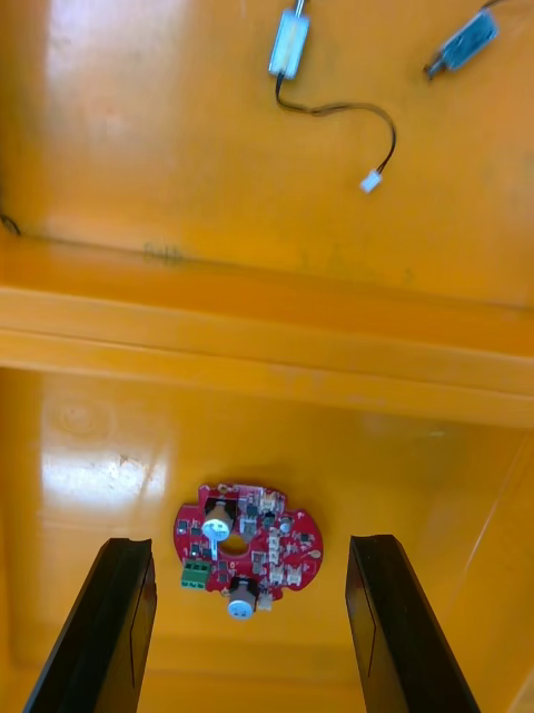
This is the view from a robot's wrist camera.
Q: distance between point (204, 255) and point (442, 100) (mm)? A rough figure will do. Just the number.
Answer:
124
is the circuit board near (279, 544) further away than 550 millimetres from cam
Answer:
No
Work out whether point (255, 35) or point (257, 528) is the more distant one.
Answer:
point (257, 528)
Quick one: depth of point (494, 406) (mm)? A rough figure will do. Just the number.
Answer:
169
